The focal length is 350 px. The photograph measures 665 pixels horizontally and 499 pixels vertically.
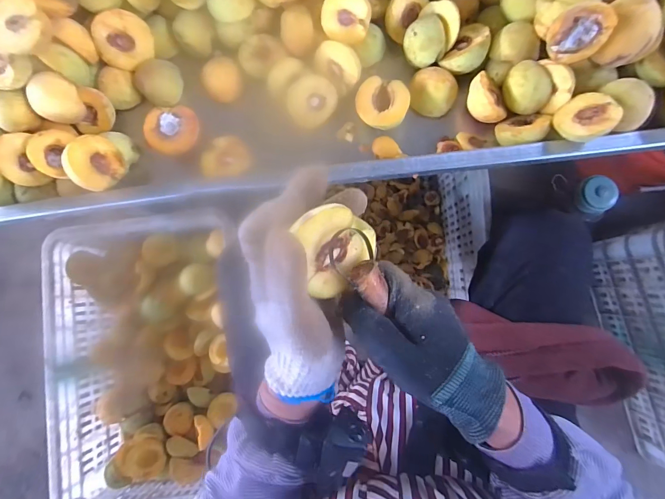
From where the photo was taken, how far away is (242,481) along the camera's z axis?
10.95 inches

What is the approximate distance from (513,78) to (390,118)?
15.9cm

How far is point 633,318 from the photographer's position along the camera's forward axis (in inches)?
30.60

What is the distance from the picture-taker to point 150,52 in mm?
520

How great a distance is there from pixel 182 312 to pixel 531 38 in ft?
2.411

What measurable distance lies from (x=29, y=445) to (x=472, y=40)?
1.309m

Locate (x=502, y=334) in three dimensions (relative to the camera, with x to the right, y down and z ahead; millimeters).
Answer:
(210, 105, 440)

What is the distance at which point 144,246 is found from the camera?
700 mm

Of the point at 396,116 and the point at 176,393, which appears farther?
the point at 176,393

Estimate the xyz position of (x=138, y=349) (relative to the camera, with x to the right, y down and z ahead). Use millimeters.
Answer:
(-393, 201, 718)

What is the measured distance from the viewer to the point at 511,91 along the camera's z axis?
452mm

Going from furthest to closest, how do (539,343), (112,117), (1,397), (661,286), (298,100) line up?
(1,397) → (661,286) → (112,117) → (298,100) → (539,343)

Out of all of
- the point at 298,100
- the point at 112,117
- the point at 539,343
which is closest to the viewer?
the point at 539,343

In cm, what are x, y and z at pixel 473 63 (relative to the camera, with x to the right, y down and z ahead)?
(18.4, -24.4, 46.6)

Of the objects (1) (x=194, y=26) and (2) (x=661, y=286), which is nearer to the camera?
(1) (x=194, y=26)

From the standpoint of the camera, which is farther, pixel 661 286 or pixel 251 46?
pixel 661 286

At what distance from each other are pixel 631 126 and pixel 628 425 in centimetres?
77.0

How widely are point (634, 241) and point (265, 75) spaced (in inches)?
30.03

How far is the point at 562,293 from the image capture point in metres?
0.455

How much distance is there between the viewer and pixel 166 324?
0.724 meters

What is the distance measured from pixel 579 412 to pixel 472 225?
0.589m

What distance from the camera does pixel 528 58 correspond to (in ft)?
1.478

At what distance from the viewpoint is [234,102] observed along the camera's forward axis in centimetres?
53.4
